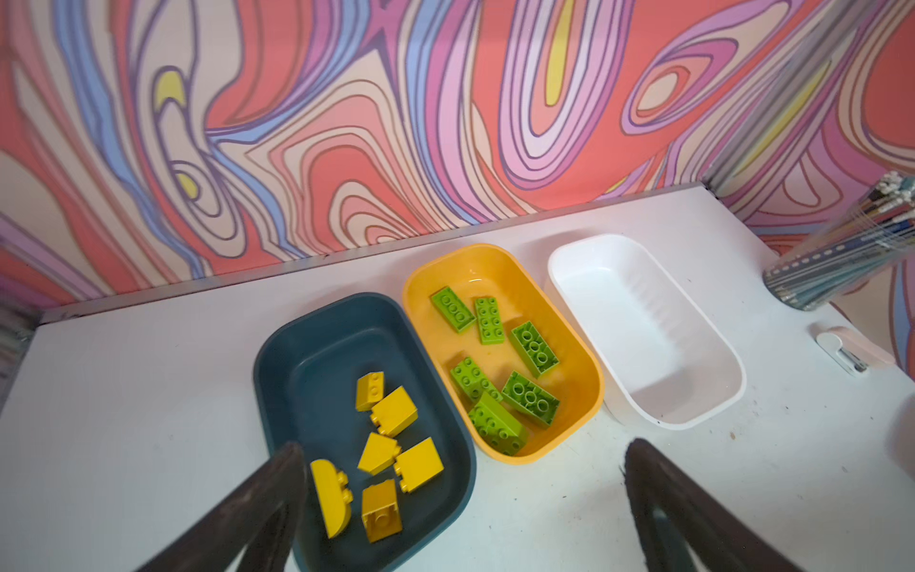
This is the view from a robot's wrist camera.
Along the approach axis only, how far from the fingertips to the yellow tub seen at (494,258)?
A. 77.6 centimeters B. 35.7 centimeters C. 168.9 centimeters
B. 35.7 centimeters
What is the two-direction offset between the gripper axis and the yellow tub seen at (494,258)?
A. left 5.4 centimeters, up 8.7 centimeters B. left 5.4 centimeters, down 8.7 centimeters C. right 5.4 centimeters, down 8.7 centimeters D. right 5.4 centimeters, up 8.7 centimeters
C. right 5.4 centimeters, down 8.7 centimeters
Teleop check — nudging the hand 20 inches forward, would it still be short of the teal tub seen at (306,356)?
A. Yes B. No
B. No
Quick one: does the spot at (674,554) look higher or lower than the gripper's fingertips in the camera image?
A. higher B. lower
B. lower
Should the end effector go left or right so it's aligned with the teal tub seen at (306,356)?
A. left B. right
A. left
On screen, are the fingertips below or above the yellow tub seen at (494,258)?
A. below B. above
A. below
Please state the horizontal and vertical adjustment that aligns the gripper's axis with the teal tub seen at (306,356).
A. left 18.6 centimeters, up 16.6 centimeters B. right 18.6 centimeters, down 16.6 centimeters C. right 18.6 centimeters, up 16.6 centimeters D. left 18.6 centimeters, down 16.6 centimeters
D. left 18.6 centimeters, down 16.6 centimeters
